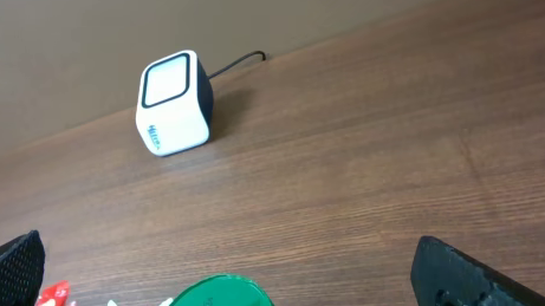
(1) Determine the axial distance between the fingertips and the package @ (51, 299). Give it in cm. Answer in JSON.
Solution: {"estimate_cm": 14.2}
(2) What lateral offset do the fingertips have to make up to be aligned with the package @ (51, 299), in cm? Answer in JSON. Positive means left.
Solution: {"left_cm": 14.2}
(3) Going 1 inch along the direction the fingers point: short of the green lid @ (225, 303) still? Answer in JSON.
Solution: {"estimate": true}
